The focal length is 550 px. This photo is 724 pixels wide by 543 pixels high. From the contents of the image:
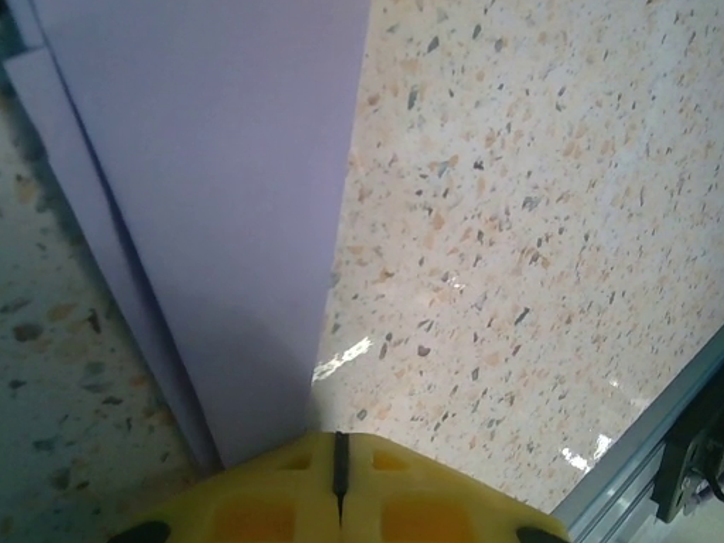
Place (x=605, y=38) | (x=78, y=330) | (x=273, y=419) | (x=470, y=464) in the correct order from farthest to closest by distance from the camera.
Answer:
(x=470, y=464) → (x=605, y=38) → (x=273, y=419) → (x=78, y=330)

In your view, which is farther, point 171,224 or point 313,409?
point 313,409

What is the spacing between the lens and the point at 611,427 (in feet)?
0.68

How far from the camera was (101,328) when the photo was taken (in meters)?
0.06

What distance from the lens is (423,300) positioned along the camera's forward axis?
3.98 inches

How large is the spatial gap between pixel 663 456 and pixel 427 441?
0.715 ft

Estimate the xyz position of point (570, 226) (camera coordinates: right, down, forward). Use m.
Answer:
(0.048, -0.010, 0.130)

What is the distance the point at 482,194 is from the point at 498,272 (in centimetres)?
2.0

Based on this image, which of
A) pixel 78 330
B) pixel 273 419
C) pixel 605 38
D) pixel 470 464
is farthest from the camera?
pixel 470 464

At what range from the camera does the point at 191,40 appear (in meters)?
0.06

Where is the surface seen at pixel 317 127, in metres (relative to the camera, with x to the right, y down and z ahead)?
(-0.006, -0.019, 0.071)

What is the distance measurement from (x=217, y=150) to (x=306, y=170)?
1.3 cm

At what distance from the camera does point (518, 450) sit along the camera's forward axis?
155 millimetres

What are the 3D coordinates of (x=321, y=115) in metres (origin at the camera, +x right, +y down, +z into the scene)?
(-0.005, -0.020, 0.071)

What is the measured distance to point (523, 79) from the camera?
9.9cm

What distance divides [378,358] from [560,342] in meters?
0.07

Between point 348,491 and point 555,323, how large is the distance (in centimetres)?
9.0

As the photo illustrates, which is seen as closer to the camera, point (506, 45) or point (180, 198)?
point (180, 198)

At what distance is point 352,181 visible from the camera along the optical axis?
0.261 feet

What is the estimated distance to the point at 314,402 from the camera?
9.1 cm

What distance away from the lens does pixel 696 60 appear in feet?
0.48

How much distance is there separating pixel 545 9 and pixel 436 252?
0.05m

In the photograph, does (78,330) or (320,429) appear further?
(320,429)
